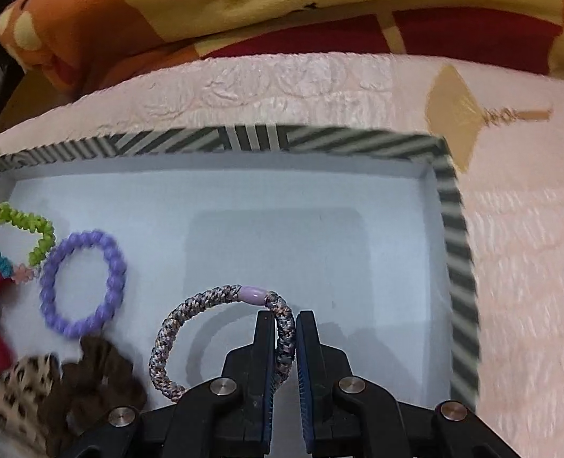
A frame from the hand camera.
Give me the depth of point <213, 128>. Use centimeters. Point <213, 128> sits about 15.4 centimeters away.
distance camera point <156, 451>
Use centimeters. Estimated at 5.8 centimeters.
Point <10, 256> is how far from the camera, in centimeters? That's 18.2 centimeters.
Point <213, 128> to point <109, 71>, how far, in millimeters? I'd say 143 millimeters.
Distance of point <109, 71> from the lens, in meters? About 0.215 meters.
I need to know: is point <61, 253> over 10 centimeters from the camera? Yes
